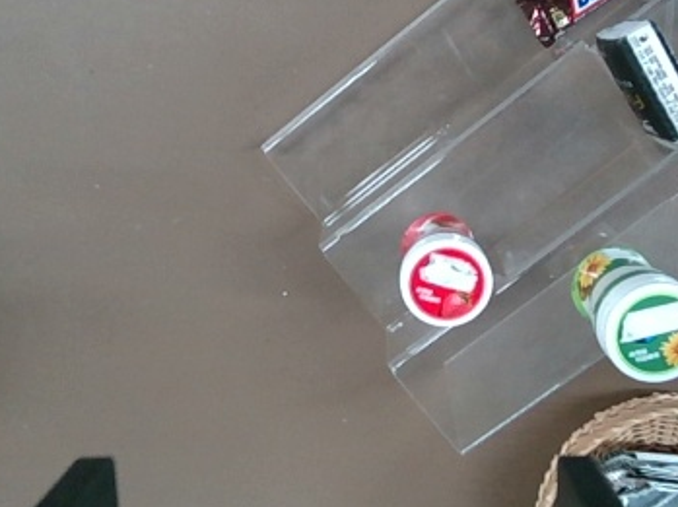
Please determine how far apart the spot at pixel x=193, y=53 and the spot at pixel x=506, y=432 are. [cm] 38.9 centimetres
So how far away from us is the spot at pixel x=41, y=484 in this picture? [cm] Its depth is about 71.1 centimetres.
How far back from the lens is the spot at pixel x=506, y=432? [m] Its depth is about 0.635 metres.
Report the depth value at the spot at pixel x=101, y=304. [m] About 0.629 metres.
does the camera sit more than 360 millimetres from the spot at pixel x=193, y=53 Yep
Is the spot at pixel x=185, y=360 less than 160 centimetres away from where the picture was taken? Yep
